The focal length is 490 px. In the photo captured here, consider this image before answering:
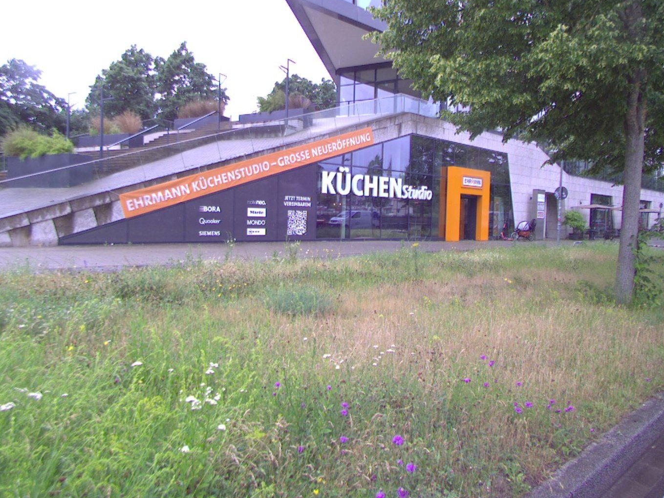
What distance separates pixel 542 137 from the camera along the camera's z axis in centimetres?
1027

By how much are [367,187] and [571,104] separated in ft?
44.4

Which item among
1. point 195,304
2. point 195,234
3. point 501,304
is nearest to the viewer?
point 195,304

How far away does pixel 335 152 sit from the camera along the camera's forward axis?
21489 millimetres

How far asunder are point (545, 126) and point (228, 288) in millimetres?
5967

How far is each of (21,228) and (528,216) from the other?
30112 mm

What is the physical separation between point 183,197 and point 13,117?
3014 cm

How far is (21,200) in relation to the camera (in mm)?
14406

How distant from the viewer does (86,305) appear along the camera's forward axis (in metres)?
4.59

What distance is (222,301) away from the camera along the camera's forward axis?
6615mm

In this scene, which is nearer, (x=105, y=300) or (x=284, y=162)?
(x=105, y=300)

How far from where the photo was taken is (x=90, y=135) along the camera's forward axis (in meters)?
25.3

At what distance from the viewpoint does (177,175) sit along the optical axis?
669 inches

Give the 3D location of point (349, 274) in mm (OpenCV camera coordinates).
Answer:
(322, 453, 9008)

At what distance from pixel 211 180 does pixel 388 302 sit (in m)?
12.6

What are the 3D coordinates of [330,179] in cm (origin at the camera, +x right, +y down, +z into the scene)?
(-10, -294, 2123)

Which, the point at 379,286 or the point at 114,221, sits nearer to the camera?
the point at 379,286

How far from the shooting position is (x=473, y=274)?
1043 centimetres

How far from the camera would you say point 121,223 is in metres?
15.9

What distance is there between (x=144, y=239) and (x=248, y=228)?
13.5ft

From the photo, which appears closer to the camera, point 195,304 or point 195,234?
point 195,304

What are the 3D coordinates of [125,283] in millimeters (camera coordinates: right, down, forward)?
(-2717, 442, 6317)

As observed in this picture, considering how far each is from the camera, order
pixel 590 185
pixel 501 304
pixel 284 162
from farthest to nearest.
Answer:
pixel 590 185
pixel 284 162
pixel 501 304
